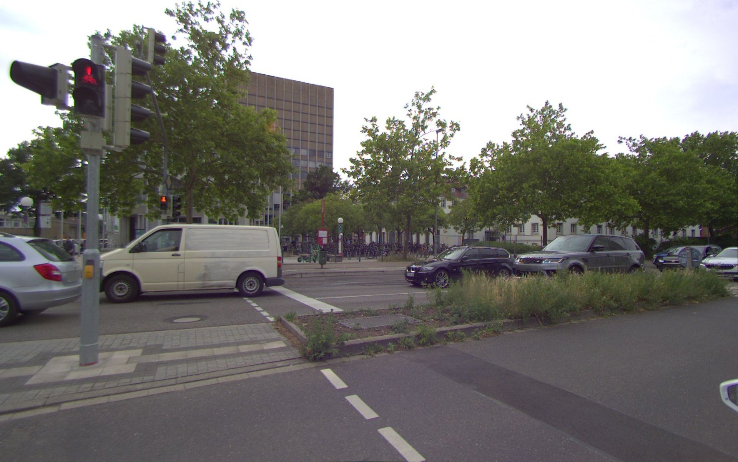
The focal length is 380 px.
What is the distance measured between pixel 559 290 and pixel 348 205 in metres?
30.6

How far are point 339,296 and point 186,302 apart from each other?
386 cm

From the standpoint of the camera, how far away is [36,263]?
6314mm

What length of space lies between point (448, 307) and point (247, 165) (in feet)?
49.6

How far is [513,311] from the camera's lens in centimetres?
651

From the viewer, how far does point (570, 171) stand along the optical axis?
94.5 feet

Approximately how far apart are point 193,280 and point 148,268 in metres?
1.07

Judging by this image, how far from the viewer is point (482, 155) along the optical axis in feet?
113

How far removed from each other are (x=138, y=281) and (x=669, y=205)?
3949 cm

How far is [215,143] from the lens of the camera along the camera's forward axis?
16.6 m

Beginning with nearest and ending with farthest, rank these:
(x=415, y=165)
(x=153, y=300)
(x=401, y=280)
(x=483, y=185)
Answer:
(x=153, y=300) → (x=401, y=280) → (x=415, y=165) → (x=483, y=185)

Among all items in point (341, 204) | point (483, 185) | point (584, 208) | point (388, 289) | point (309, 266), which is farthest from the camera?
point (341, 204)

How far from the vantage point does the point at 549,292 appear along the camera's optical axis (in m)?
6.79

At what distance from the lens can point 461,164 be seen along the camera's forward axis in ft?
83.0

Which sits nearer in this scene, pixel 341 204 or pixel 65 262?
pixel 65 262

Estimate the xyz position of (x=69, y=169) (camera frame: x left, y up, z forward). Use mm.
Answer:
(13649, 2800, 17107)

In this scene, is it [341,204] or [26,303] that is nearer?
[26,303]

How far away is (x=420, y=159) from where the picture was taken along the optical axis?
29.2 metres

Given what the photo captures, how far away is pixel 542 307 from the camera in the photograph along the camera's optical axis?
6630 millimetres

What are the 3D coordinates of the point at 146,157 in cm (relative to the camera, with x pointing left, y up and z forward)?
(1304, 424, 2191)

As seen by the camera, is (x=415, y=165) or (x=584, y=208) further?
(x=584, y=208)

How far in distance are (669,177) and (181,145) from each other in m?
41.1

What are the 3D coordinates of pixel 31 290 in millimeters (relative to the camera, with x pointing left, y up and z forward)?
(5589, -898, 6210)
